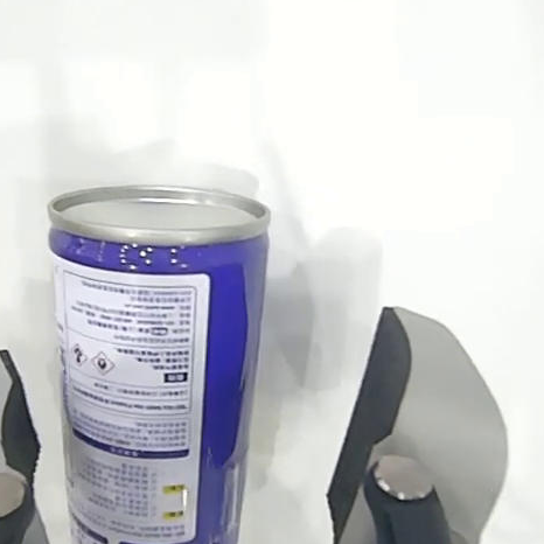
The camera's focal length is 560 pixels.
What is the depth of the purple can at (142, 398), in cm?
11.0
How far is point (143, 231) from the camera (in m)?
0.10
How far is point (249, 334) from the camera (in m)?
0.11
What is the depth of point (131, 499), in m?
0.12
